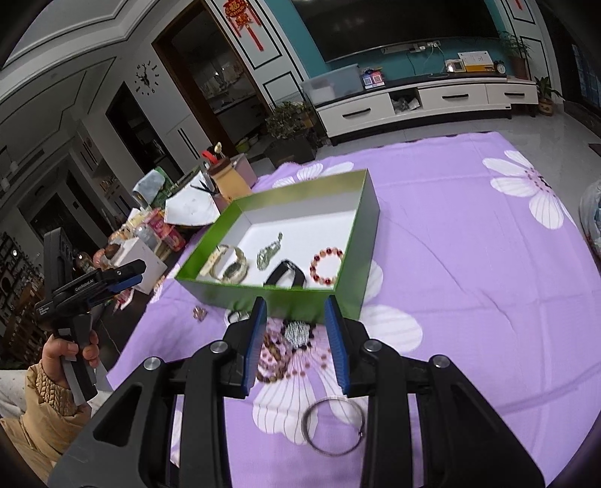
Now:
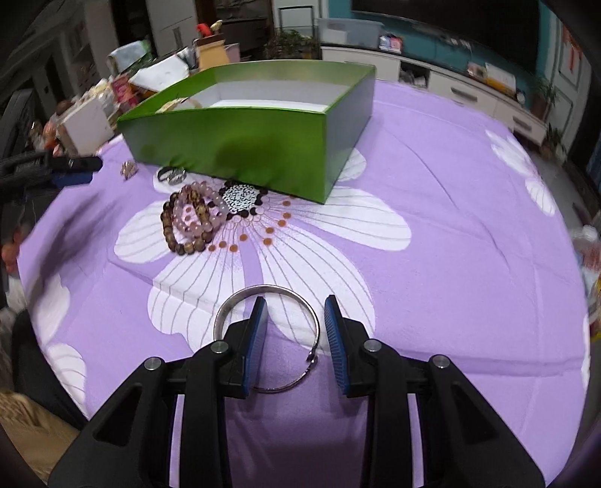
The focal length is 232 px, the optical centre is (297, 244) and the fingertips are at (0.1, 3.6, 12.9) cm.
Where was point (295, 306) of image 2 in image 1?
[348, 405]
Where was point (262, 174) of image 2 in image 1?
[308, 310]
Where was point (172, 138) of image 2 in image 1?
[227, 286]
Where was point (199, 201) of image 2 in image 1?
[269, 343]
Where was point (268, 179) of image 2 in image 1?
[313, 314]
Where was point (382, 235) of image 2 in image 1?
[400, 341]
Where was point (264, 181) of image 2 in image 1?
[311, 316]
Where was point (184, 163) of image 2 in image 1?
[246, 306]
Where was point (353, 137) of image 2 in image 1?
[369, 249]
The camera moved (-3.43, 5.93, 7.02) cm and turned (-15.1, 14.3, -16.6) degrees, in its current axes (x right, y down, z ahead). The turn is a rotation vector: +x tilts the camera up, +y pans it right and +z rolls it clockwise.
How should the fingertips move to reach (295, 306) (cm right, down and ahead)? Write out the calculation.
In image 1: (348, 405)
Lens distortion: large, but it has little effect on this depth
Corrected for the turn = (348, 405) rotated by (15.1, -14.3, 16.6) degrees = (253, 326)
Disparity in x = 253 - 295 = -42 px
Pixels from centre = 253 - 297 = -44 px
Depth = (focal length · move right - pixels from centre · move ahead) / disparity = (232 · (-3.43) - (-44) · 7.02) / (-42) = (-795.76 - (-308.88)) / (-42) = -486.88 / (-42) = 11.6 cm
Right of the camera = (x - centre x) · depth / focal length = (295 - 297) · 11.6 / 232 = -0.1 cm
Down from the camera = (y - centre y) · depth / focal length = (306 - 244) · 11.6 / 232 = 3.1 cm
Offset = (right, down, depth) - fingertips = (-0.1, 3.1, 11.6) - (0.1, 3.6, 12.9) = (-0.2, -0.5, -1.3) cm
Would closing now pinch that exact spot? yes
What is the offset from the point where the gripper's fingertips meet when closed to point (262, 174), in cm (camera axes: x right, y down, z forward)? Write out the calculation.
In image 1: (308, 310)
Lens distortion: too large to triangulate
Depth ≈ 17.0 cm
Right of the camera ≈ -2.7 cm
Down from the camera ≈ -5.3 cm
Offset = (right, down, depth) - fingertips = (-2.7, -5.3, 17.0) - (0.1, 3.6, 12.9) = (-2.8, -8.9, 4.1) cm
Would closing now pinch that exact spot? no
